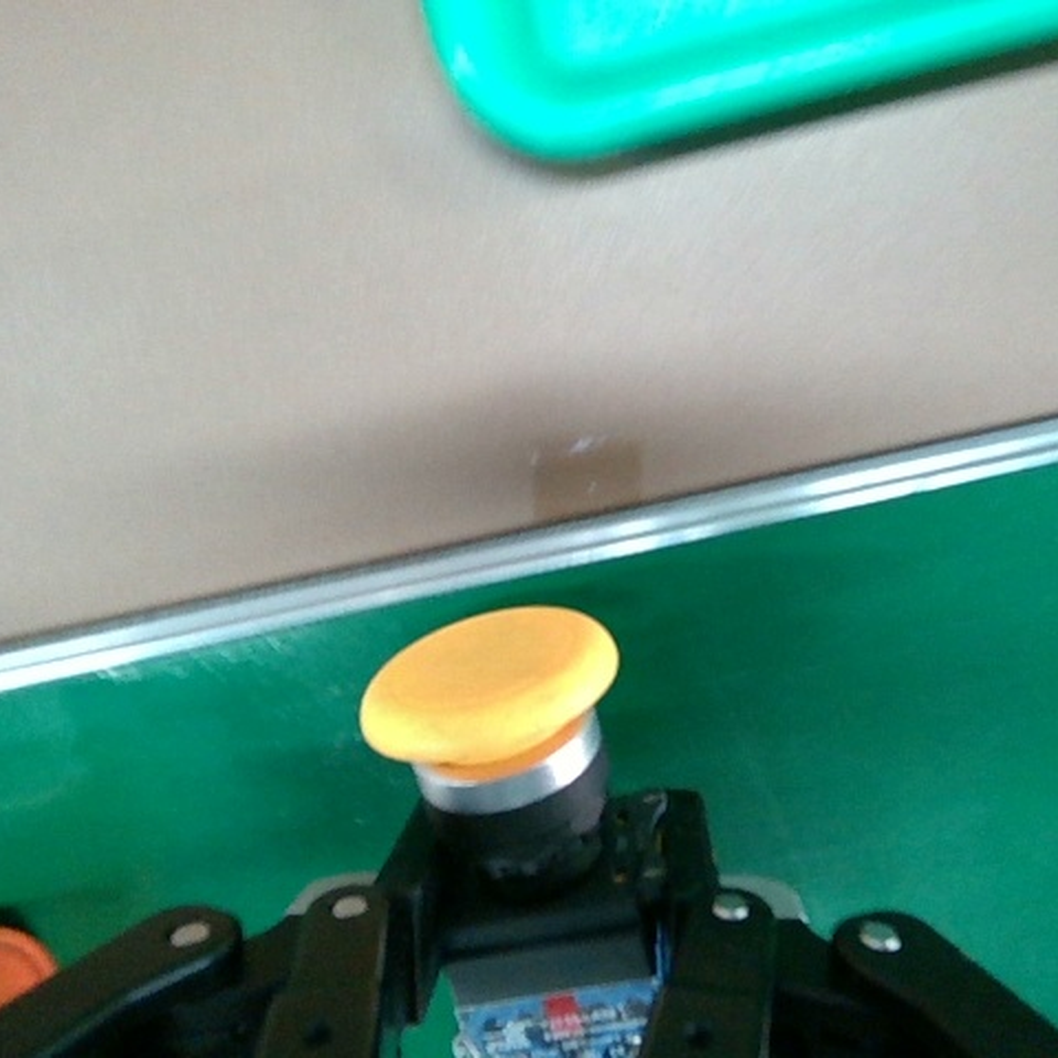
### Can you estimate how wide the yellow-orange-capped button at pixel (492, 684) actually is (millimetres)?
41 mm

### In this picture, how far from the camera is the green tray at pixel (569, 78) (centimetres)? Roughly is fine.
20 cm

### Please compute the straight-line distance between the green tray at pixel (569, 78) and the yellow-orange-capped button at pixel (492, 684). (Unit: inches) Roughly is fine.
6 in

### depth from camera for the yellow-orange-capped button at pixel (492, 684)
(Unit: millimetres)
133 mm

